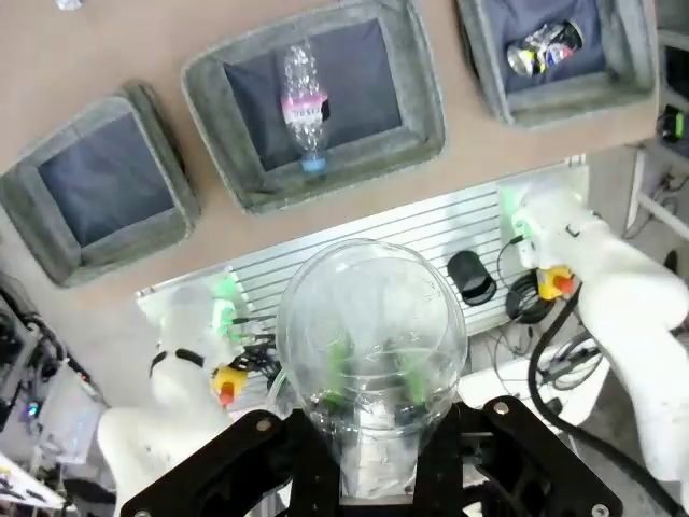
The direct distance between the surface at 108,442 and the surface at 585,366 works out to one hundred twenty-one centimetres.
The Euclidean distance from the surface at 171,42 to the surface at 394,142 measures thirty-four centimetres.
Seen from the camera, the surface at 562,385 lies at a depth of one hundred three centimetres.
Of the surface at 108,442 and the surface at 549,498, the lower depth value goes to the surface at 549,498.
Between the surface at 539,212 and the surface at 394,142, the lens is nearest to the surface at 394,142.
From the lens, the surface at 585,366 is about one hundred centimetres away.
